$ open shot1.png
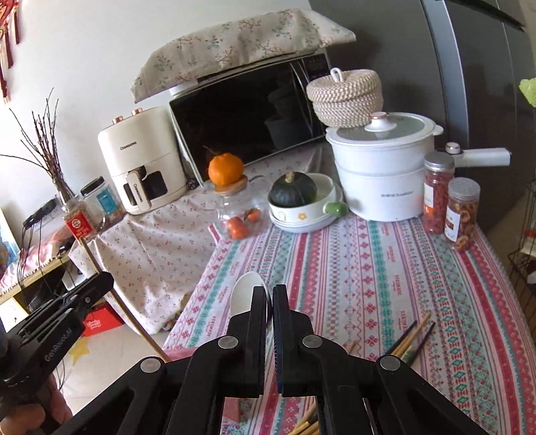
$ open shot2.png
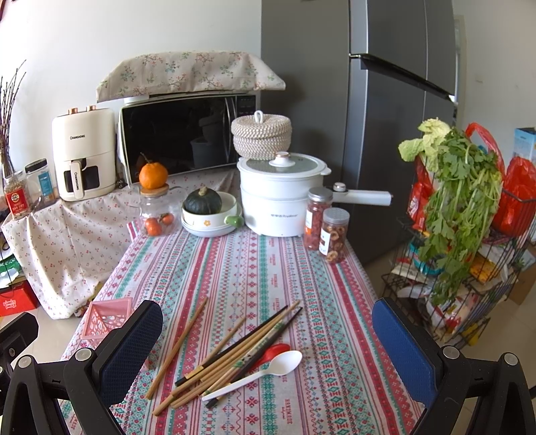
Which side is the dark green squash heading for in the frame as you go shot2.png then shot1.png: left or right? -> right
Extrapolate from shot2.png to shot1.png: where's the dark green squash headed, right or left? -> right
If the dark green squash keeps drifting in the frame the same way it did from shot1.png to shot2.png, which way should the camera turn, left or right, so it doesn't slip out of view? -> left
